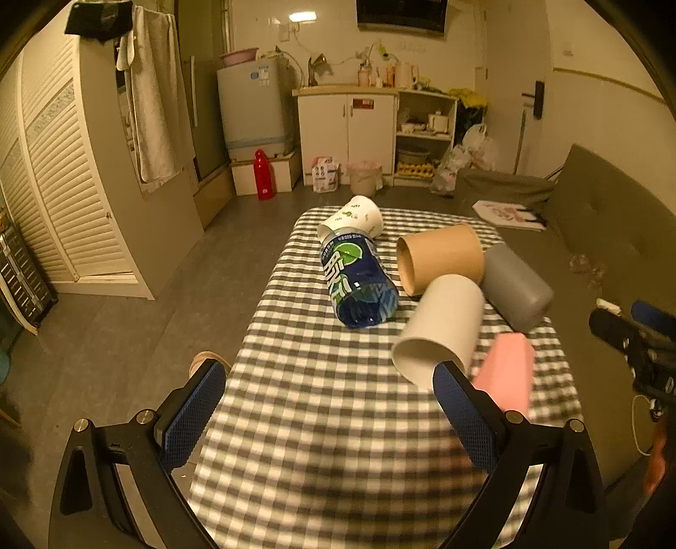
1. Please state where the tan paper cup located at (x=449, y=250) is relative to the camera as three numbers (x, y, z) in m, using axes x forward, y right, z down.
[0.263, 0.134, -0.043]
2. Taking the camera as the origin, where is the plastic bottle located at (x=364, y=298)? Express it as x, y, z in m along x forward, y right, z down.
[0.248, 0.035, 0.009]
